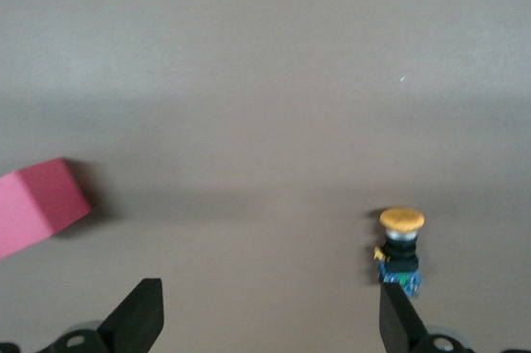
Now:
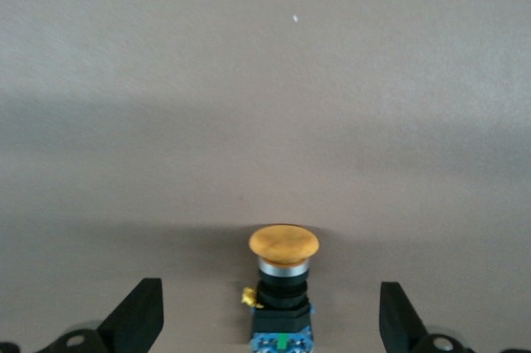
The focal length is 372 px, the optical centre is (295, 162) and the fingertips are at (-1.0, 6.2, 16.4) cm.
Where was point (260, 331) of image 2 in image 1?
[389, 272]
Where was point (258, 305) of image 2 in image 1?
[387, 257]
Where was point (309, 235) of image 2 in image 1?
[417, 214]
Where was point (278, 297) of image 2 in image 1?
[400, 251]
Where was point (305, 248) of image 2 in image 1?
[415, 223]
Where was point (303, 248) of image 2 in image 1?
[414, 223]
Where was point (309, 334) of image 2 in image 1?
[419, 274]
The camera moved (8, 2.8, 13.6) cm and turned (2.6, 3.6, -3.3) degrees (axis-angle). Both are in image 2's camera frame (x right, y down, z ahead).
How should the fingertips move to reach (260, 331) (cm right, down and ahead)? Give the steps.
Match in image 1: (389, 272)
Lens distortion: small
Without the rotation = (389, 272) rotated by (-2.6, -3.6, 3.3) degrees = (359, 294)
Shift in x = 359 - 260 = 99 px
Pixels from centre = 359 - 295 = 64 px
Depth = (focal length × move right - pixels from centre × move ahead) / shift = (372 × 8 - 64 × 13.6) / 99 = (2976 - 870.4) / 99 = 2105.6 / 99 = 21.3 cm
Right of the camera = (x - centre x) × depth / focal length = (260 - 295) × 21.3 / 372 = -2.0 cm
Down from the camera = (y - centre y) × depth / focal length = (331 - 162) × 21.3 / 372 = 9.7 cm
Offset = (right, down, depth) - fingertips = (-2.0, 9.7, 21.3) - (-1.0, 6.2, 16.4) = (-1.0, 3.5, 4.9) cm
If I closed now, would that point be between the fingertips? no
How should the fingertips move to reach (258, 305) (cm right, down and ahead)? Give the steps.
Match in image 1: (387, 257)
Lens distortion: small
Without the rotation = (387, 257) rotated by (-2.6, -3.6, 3.3) degrees = (358, 278)
Shift in x = 358 - 258 = 100 px
Pixels from centre = 358 - 295 = 63 px
Depth = (focal length × move right - pixels from centre × move ahead) / shift = (372 × 8 - 63 × 13.6) / 100 = (2976 - 856.8) / 100 = 2119.2 / 100 = 21.2 cm
Right of the camera = (x - centre x) × depth / focal length = (258 - 295) × 21.2 / 372 = -2.1 cm
Down from the camera = (y - centre y) × depth / focal length = (305 - 162) × 21.2 / 372 = 8.1 cm
Offset = (right, down, depth) - fingertips = (-2.1, 8.1, 21.2) - (-1.0, 6.2, 16.4) = (-1.1, 1.9, 4.8) cm
If I closed now, would that point be between the fingertips? no
